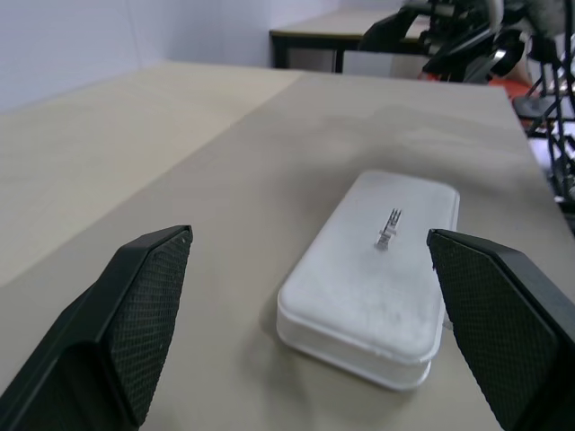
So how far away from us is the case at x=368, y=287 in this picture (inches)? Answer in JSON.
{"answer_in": 7.6}

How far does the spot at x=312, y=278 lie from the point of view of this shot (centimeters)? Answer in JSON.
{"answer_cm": 19.8}

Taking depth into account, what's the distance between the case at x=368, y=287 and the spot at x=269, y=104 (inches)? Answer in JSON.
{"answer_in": 17.3}

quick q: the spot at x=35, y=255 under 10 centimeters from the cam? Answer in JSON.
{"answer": false}

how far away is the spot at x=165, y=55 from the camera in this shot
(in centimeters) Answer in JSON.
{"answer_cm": 81.5}

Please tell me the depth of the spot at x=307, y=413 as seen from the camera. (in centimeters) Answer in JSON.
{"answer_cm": 16.0}

